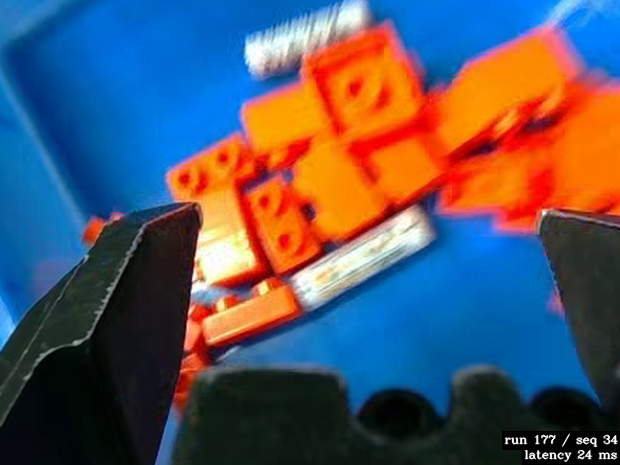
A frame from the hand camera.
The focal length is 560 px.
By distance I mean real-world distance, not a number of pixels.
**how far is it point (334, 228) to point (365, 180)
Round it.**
The distance separating point (334, 228) and point (365, 180) is roughly 2 centimetres.

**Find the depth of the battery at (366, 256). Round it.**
The estimated depth of the battery at (366, 256) from the camera is 17 centimetres.

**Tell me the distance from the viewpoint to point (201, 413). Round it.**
Seen from the camera, point (201, 413) lies at a depth of 5 centimetres.

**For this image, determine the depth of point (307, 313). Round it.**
Looking through the camera, point (307, 313) is about 18 centimetres away.

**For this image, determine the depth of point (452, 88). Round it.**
The photo places point (452, 88) at a depth of 17 centimetres.

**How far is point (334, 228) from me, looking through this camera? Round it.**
The photo places point (334, 228) at a depth of 18 centimetres.

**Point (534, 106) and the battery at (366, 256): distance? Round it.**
Point (534, 106) and the battery at (366, 256) sit about 7 centimetres from each other.

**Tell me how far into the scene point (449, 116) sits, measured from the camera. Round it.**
Point (449, 116) has a depth from the camera of 17 centimetres.

